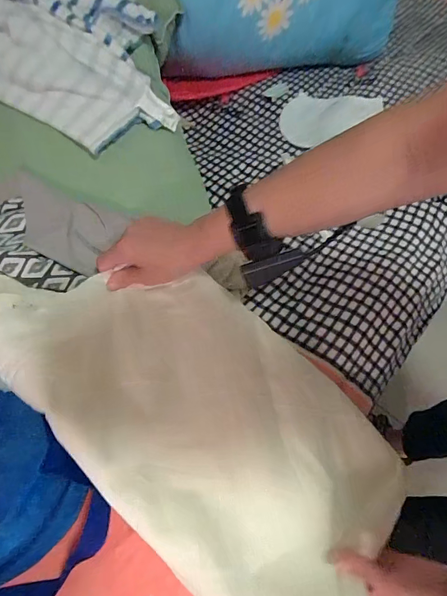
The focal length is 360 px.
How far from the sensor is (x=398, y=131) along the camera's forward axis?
1.010 ft

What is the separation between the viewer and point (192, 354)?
15.50 inches

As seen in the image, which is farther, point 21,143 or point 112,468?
point 21,143

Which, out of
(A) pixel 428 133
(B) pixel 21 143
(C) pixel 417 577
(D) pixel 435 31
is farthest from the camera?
(D) pixel 435 31

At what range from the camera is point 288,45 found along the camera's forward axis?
2.992 ft

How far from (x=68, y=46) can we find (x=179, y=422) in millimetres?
536

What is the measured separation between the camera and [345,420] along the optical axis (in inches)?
17.91

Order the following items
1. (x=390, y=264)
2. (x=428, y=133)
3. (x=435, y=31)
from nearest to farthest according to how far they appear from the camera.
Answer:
(x=428, y=133) → (x=390, y=264) → (x=435, y=31)

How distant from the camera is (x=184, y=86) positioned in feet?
3.095

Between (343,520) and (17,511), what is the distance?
1.109 ft

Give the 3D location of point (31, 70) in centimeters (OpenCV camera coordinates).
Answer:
(-26.7, -30.6, 51.5)

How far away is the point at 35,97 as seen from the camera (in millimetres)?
518

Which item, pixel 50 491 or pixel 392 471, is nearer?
pixel 50 491

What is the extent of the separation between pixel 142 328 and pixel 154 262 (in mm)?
77

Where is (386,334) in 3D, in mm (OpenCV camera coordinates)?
(253, 64, 581)

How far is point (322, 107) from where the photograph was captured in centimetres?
91.4

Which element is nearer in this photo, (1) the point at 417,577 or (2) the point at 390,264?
(1) the point at 417,577

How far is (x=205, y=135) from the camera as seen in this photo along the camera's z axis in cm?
85.9

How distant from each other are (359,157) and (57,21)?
483 millimetres

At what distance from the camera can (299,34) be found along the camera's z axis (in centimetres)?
89.4

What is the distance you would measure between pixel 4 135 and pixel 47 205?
5.74 inches

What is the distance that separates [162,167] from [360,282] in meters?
0.365

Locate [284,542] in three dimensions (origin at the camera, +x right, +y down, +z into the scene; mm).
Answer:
(62, 252, 340)
